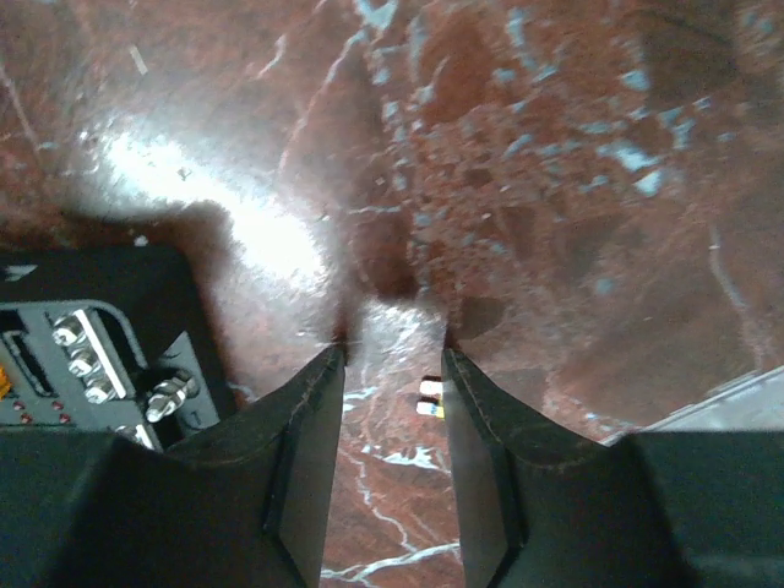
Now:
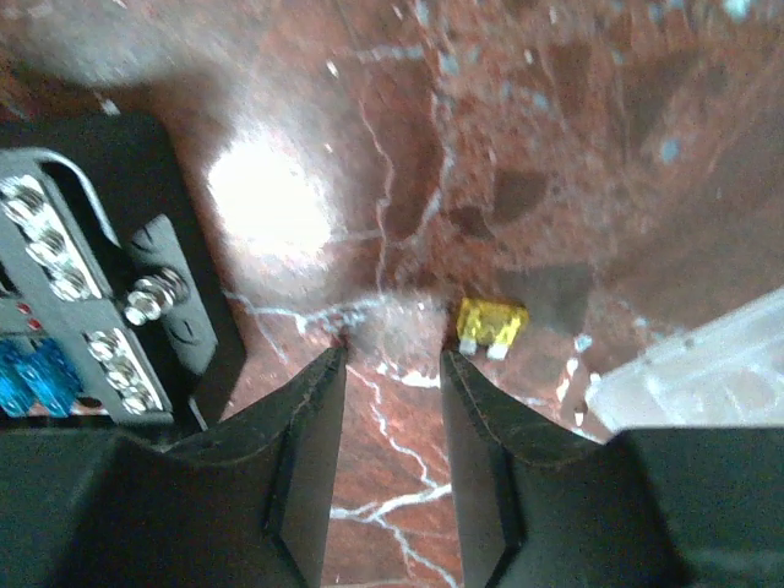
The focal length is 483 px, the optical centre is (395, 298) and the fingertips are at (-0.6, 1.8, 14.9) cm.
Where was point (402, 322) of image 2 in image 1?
[384, 412]
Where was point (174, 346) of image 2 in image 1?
[184, 433]
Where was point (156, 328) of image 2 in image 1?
[168, 419]
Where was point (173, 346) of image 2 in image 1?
[183, 433]
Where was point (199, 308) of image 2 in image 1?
[207, 400]
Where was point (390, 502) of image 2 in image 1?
[373, 564]
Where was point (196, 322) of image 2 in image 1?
[204, 413]
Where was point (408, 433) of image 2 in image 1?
[390, 503]
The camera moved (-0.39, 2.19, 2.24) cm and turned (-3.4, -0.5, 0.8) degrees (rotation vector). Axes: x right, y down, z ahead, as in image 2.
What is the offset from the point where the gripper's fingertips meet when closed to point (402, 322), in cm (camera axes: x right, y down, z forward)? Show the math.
In image 1: (384, 412)
Lens distortion: small
Without the rotation = (384, 412) rotated by (3.4, 0.5, -0.8) degrees = (390, 382)
Parallax in y = 382 − 322 = 60 px
Pixels from centre = 382 − 298 = 84 px
Depth = (focal length × move down − pixels from centre × move ahead) / parallax = (483 × 2.19 − 84 × 2.24) / 60 = (1057.77 − 188.16) / 60 = 869.61 / 60 = 14.5 cm
Right of the camera = (x − centre x) × depth / focal length = (402 − 395) × 14.5 / 483 = 0.2 cm
Down from the camera = (y − centre y) × depth / focal length = (322 − 298) × 14.5 / 483 = 0.7 cm
From the fingertips = (right, down, depth) − fingertips = (0.2, 0.7, 14.5) − (-0.6, 1.8, 14.9) = (0.8, -1.1, -0.4) cm
Between the fingers? maybe
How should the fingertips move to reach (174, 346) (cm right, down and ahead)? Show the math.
In image 1: (184, 433)
Lens distortion: small
Without the rotation = (184, 433) rotated by (3.4, 0.5, -0.8) degrees = (194, 405)
Parallax in y = 405 − 346 = 59 px
Pixels from centre = 405 − 298 = 107 px
Depth = (focal length × move down − pixels from centre × move ahead) / parallax = (483 × 2.19 − 107 × 2.24) / 59 = (1057.77 − 239.68) / 59 = 818.09 / 59 = 13.9 cm
Right of the camera = (x − centre x) × depth / focal length = (174 − 395) × 13.9 / 483 = -6.4 cm
Down from the camera = (y − centre y) × depth / focal length = (346 − 298) × 13.9 / 483 = 1.4 cm
From the fingertips = (right, down, depth) − fingertips = (-6.4, 1.4, 13.9) − (-0.6, 1.8, 14.9) = (-5.8, -0.4, -1.0) cm
Between the fingers? no
